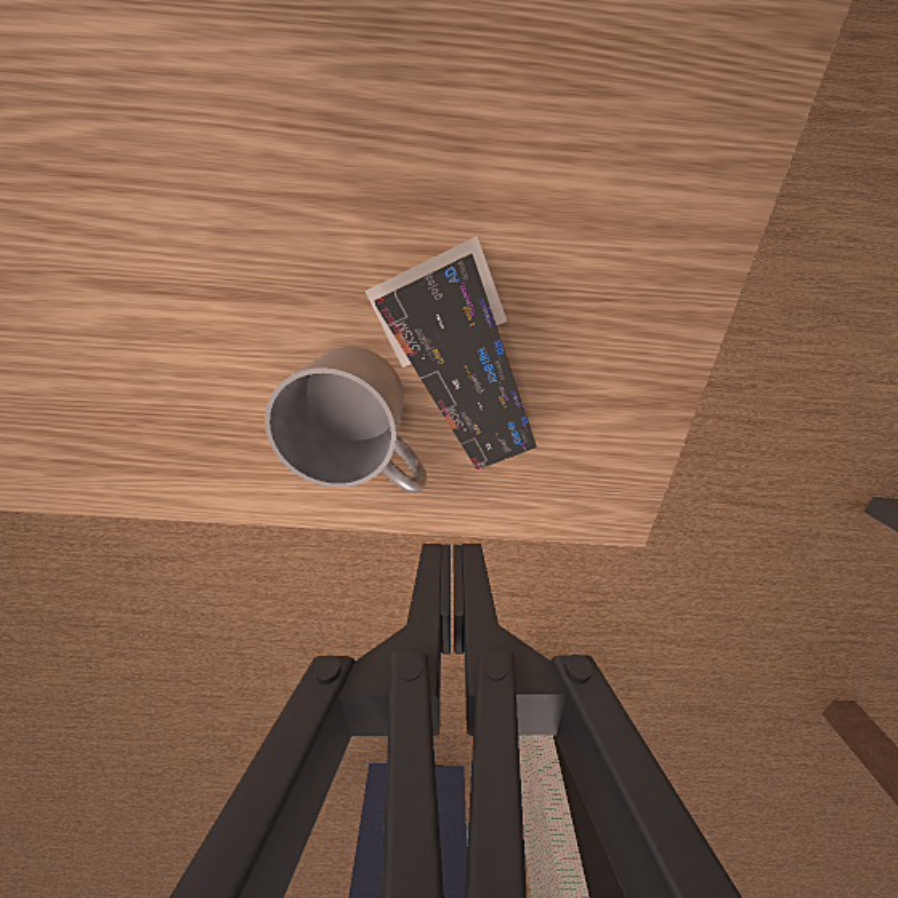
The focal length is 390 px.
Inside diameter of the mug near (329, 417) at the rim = 0.070 metres
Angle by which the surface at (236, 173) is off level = 0°
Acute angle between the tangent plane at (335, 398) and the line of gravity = 90°
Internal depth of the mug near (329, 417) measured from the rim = 0.060 metres
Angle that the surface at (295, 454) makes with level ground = 88°
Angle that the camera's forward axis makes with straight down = 26°
